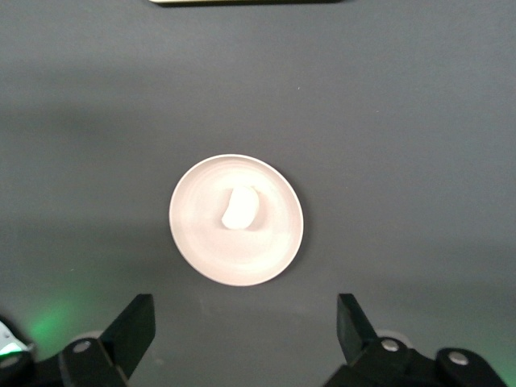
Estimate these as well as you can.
The plate seen at [246, 257] has a width of 20.1 cm.
